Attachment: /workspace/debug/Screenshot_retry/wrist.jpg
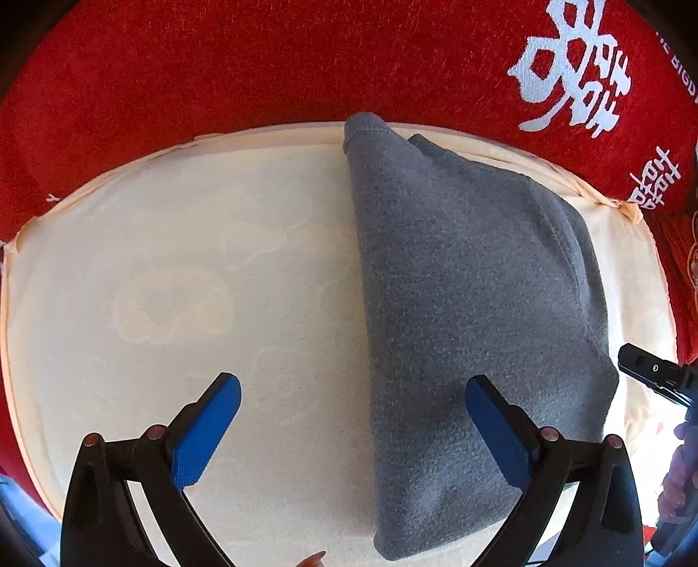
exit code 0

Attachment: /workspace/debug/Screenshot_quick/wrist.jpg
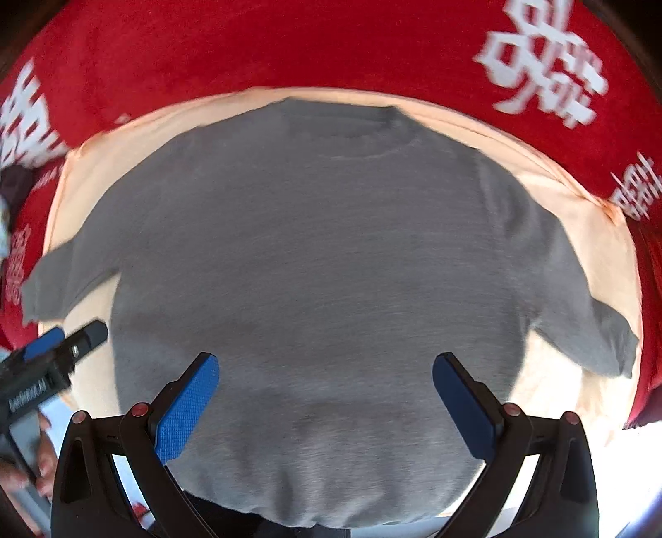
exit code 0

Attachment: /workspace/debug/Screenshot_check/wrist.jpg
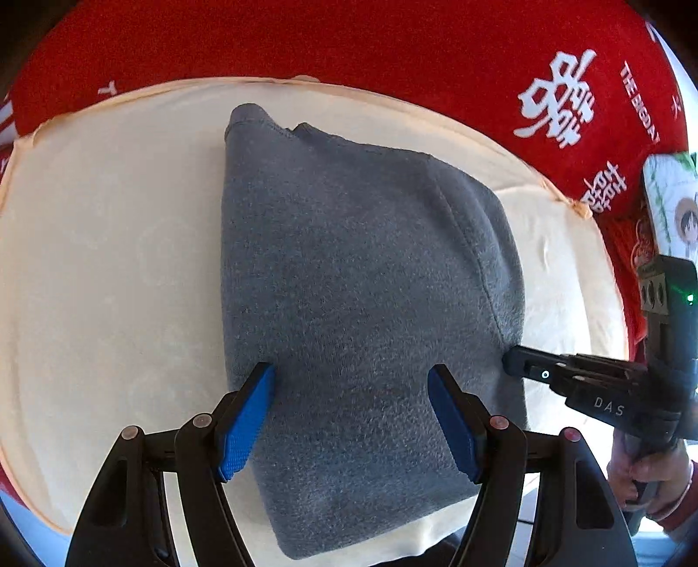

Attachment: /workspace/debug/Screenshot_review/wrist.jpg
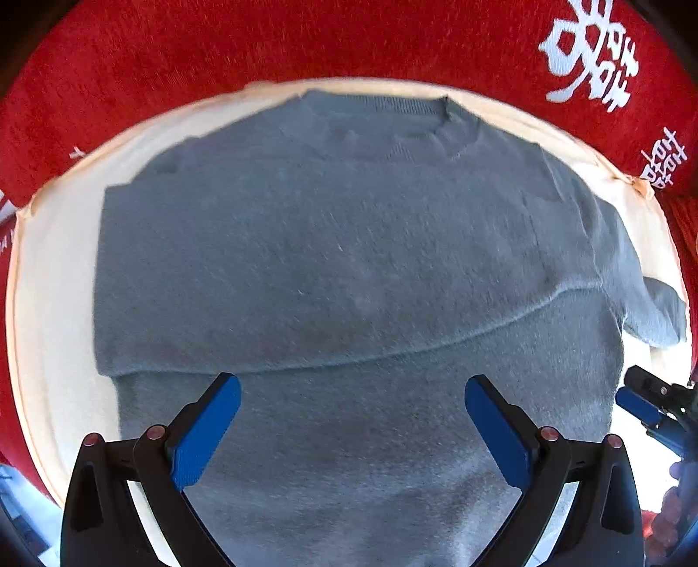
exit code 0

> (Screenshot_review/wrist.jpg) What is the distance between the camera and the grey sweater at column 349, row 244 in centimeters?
15.4
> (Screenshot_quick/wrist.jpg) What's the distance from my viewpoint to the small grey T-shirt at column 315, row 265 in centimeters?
20.7
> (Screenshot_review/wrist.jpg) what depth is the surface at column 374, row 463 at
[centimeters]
12.5
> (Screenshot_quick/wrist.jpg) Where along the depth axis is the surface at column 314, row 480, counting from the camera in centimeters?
17.9
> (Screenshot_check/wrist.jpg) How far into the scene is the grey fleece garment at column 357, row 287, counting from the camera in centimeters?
12.3
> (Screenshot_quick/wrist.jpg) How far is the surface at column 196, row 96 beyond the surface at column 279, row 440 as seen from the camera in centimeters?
6.7
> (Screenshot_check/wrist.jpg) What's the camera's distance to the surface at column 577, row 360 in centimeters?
14.7
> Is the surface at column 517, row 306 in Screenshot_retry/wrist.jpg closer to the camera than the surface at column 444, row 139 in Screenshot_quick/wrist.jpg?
Yep.
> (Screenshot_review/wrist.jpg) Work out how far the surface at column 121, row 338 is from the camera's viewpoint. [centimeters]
13.5
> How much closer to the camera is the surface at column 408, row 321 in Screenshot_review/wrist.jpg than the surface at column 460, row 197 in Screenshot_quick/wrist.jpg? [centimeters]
7.5
